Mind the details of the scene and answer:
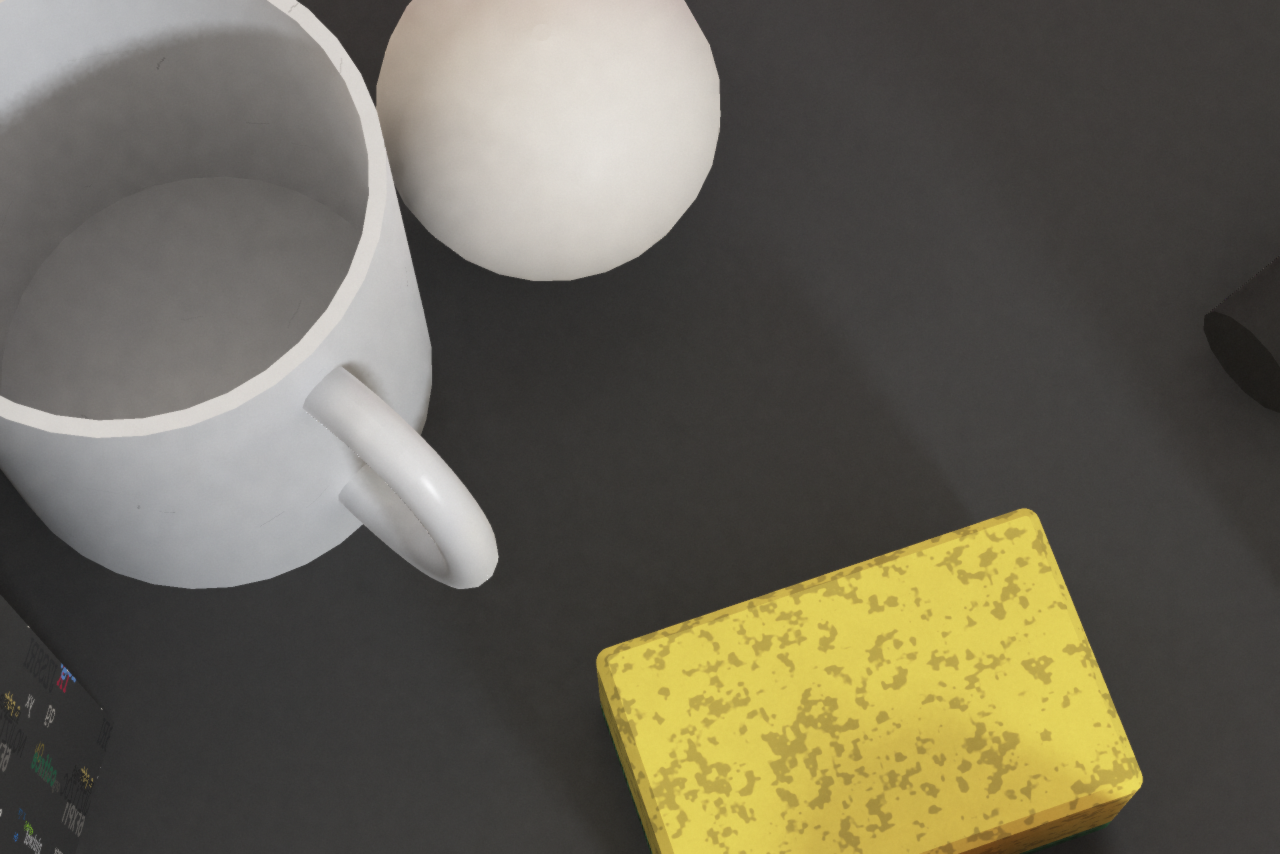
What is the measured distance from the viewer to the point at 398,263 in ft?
1.634

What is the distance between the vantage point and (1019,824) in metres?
0.499

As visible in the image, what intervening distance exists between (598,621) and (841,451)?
0.194 feet

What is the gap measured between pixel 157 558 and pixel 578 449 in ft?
0.283

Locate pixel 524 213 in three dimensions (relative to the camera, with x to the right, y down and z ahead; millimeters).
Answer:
(-21, -40, 524)

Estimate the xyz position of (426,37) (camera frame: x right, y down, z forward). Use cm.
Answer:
(-4.0, -7.2, 52.6)

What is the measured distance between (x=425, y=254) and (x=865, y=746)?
0.144m

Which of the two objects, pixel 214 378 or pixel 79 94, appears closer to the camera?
pixel 79 94

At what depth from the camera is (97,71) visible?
0.523 metres

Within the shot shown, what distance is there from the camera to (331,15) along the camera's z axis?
59.2 cm

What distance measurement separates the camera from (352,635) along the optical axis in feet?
1.807

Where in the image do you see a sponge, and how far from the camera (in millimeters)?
(877, 710), 504 millimeters

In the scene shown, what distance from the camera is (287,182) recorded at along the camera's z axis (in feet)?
1.877

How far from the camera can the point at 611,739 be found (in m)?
0.542

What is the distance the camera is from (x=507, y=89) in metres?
0.516

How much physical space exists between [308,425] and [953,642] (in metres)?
0.121

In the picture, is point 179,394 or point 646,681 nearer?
point 646,681
